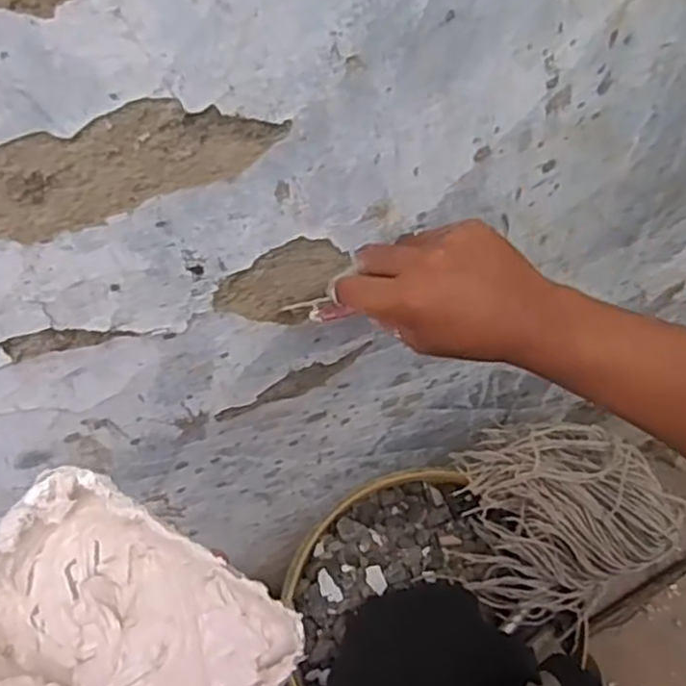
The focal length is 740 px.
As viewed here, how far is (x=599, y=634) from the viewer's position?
1.39 m

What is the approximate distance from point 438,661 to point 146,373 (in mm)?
367

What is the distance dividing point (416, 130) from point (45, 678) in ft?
1.22

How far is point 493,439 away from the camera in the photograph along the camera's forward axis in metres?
0.80

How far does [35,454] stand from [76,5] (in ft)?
1.21

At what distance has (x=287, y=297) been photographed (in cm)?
55.4

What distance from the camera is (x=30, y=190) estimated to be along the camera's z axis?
15.18 inches

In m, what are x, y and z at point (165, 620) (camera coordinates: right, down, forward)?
(-0.096, 0.152, 0.399)

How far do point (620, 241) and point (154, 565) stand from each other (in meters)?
0.52

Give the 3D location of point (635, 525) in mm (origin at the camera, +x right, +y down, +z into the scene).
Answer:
(280, 175, 681)

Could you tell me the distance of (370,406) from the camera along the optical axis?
0.78 metres

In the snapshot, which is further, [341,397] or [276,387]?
[341,397]

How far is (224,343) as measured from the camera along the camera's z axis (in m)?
0.57

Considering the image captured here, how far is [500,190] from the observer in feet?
1.80

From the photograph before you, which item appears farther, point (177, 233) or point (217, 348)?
point (217, 348)

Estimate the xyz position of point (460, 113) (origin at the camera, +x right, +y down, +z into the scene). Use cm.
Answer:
(7.3, -13.9, 46.7)

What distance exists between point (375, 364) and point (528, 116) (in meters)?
0.29

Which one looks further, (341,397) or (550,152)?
(341,397)

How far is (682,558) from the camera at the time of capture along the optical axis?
143.8cm

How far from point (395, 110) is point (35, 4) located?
0.20 m

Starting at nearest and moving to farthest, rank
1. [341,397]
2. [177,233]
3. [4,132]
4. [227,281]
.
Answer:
[4,132]
[177,233]
[227,281]
[341,397]

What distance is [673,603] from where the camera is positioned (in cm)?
141.9

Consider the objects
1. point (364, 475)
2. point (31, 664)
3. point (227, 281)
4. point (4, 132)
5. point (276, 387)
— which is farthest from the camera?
point (364, 475)
